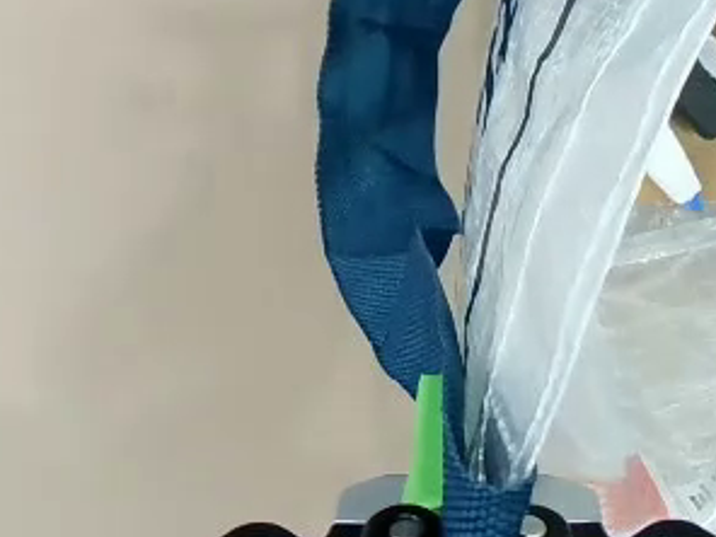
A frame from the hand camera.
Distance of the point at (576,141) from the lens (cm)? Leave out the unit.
11.1
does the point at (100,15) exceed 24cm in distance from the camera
Yes
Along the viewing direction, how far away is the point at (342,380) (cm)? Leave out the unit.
42.5
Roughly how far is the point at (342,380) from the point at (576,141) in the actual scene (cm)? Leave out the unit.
32.4
